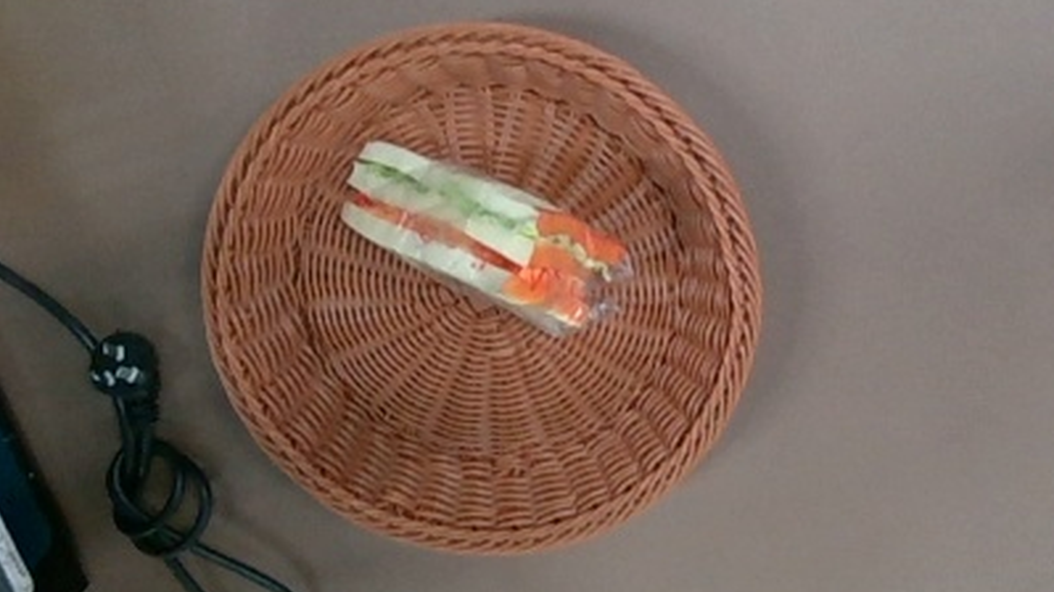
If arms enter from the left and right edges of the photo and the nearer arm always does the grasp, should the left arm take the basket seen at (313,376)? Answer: yes
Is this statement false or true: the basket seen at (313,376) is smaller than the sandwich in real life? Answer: false
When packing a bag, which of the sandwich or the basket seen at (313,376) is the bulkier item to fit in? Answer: the basket
